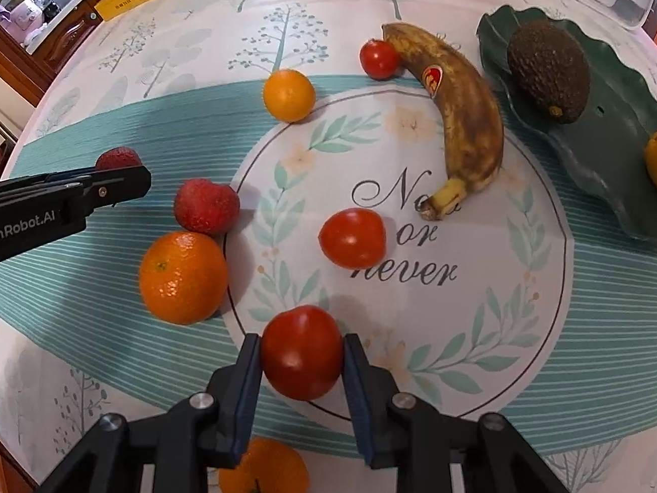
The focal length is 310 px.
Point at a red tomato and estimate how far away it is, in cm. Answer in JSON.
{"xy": [301, 341], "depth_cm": 10.5}
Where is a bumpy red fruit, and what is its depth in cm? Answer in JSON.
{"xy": [206, 208], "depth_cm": 14.1}
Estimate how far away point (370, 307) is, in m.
0.14
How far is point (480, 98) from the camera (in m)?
0.12
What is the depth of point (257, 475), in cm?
9.8
